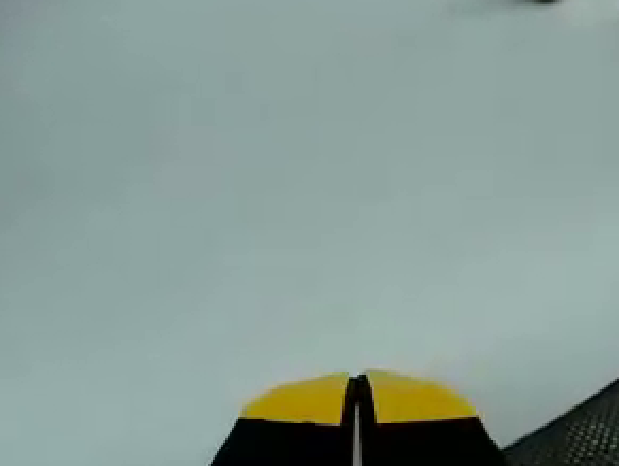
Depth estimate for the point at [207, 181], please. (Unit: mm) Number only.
189
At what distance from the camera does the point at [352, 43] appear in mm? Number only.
211
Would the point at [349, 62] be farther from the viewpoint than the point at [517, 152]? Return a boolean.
true
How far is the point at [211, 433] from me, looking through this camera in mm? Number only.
144
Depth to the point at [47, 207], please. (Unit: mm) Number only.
201
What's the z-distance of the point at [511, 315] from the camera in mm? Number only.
142
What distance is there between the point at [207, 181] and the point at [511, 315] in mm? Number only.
132
